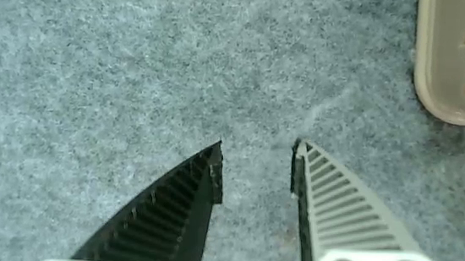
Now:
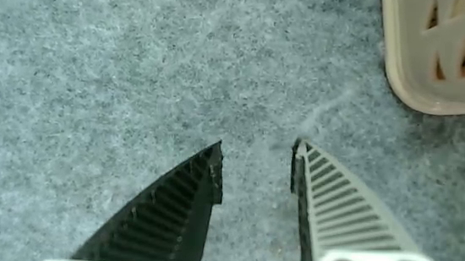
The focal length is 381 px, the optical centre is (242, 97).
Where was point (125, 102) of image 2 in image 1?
[155, 82]
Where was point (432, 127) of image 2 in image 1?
[451, 135]
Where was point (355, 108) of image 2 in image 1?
[380, 110]
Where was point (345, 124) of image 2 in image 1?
[368, 125]
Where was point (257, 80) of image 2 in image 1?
[288, 74]
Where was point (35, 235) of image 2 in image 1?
[54, 203]
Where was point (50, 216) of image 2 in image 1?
[71, 186]
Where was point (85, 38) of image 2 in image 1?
[121, 14]
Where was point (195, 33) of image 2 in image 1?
[232, 21]
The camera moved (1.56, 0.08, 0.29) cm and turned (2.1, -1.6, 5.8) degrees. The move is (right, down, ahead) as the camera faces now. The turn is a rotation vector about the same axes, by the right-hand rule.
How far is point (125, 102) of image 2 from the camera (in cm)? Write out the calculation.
Same point in image 1: (155, 82)
Lens distortion: small
Without the rotation = (155, 82) rotated by (-2.1, 1.6, -5.8) degrees = (166, 104)
Disparity in x = 166 - 125 = 41 px
Pixels from centre = 166 - 242 = -76 px
Depth = (focal length * move right - pixels from centre * move ahead) / disparity = (381 * 1.56 - (-76) * 0.29) / 41 = (594.36 - (-22.04)) / 41 = 616.4 / 41 = 15.0 cm
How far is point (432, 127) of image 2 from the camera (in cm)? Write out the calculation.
Same point in image 1: (451, 135)
Lens distortion: small
Without the rotation = (451, 135) rotated by (-2.1, 1.6, -5.8) degrees = (469, 128)
Disparity in x = 469 - 432 = 37 px
Pixels from centre = 469 - 242 = 227 px
Depth = (focal length * move right - pixels from centre * move ahead) / disparity = (381 * 1.56 - 227 * 0.29) / 37 = (594.36 - 65.83) / 37 = 528.53 / 37 = 14.3 cm
